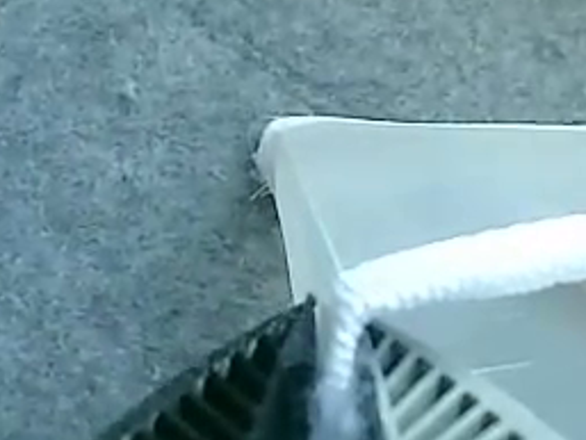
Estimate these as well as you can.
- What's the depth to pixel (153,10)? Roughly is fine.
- Roughly 328 millimeters
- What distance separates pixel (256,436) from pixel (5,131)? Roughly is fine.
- Roughly 229 millimeters
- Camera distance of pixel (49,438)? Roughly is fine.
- Roughly 300 millimeters
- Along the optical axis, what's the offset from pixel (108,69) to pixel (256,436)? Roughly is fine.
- Roughly -211 millimeters
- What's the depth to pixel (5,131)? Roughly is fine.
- Roughly 319 millimeters
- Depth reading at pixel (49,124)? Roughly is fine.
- Roughly 320 millimeters
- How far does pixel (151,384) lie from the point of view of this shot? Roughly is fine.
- Roughly 303 millimeters
